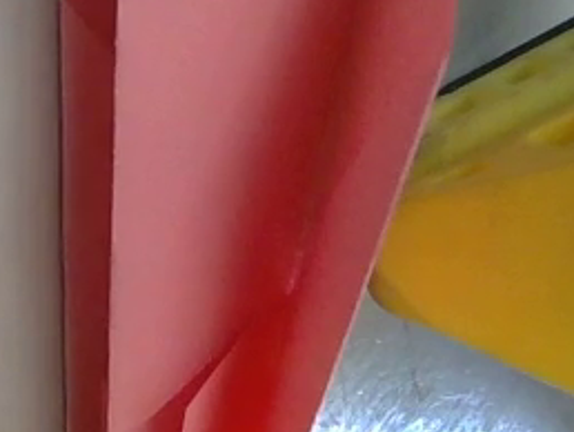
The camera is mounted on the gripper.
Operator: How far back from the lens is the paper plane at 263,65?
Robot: 11.0 cm
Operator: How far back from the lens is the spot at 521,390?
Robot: 24.7 cm
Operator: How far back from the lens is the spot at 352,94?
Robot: 12.3 cm
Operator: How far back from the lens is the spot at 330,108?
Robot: 12.4 cm
